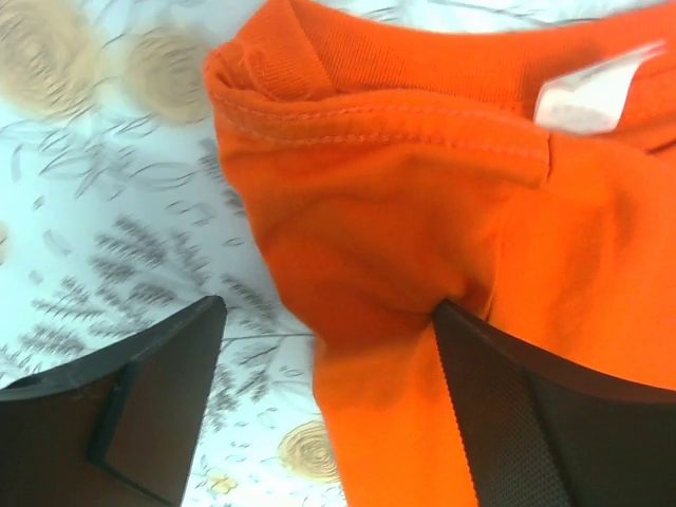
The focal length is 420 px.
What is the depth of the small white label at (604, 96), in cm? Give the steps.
Real size ~ 2.0 cm
Edges: (593, 65), (615, 127)
Size in the image = sqrt((615 - 593)**2 + (127 - 65)**2) = 66 px
Distance = focal length * real size / size in the image = 420 * 2.0 / 66 = 12.7 cm
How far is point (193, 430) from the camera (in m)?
0.123
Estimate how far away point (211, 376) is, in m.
0.140
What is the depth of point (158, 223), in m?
0.141
